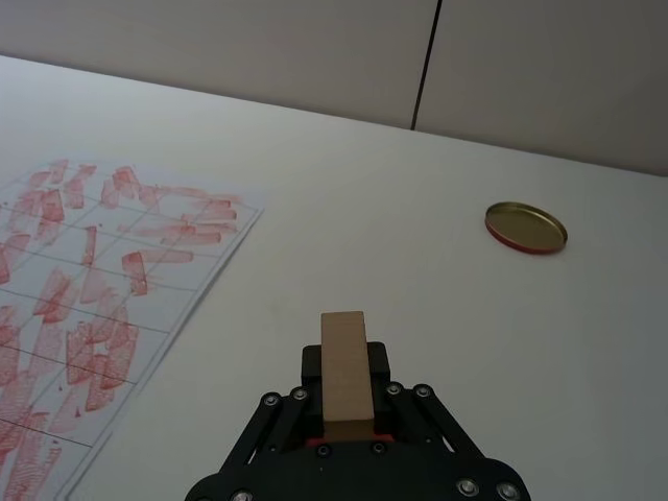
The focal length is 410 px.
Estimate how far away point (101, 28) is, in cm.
48.6
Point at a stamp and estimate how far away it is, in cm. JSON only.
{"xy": [346, 363], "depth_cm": 15.4}
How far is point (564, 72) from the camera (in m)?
0.401
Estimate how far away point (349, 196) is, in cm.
35.1
